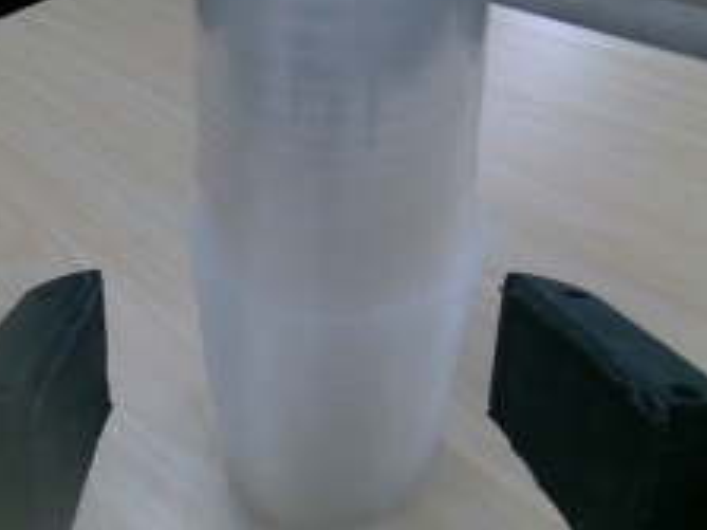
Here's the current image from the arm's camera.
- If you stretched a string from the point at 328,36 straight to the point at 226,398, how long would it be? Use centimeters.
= 10.8
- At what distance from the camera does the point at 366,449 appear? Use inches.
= 7.0
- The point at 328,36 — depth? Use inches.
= 4.5
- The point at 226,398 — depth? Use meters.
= 0.186
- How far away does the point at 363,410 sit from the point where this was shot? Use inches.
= 6.6
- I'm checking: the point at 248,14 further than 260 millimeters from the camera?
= no
